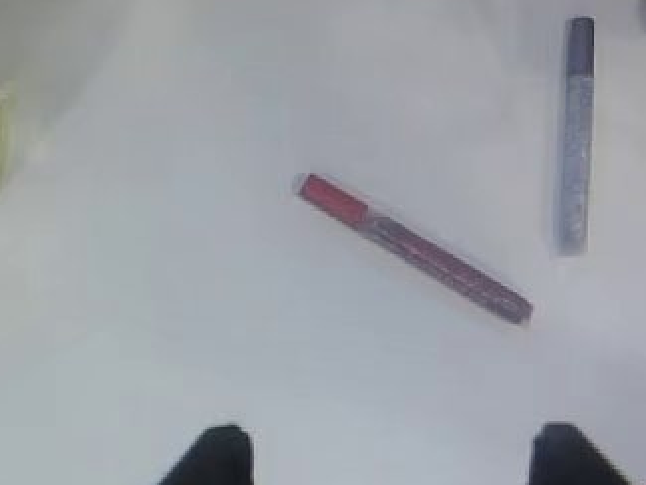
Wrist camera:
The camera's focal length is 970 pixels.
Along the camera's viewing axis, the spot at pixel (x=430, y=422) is 47.0 cm out.
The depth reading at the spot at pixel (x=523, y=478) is 47.3 cm.
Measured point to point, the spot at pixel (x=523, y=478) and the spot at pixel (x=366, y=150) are 17.9 cm apart.
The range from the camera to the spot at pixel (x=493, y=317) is 48.6 cm.
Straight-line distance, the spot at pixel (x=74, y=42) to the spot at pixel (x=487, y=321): 24.2 cm.
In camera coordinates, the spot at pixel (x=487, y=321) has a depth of 48.6 cm.
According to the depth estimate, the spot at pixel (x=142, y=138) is 47.2 cm from the camera.
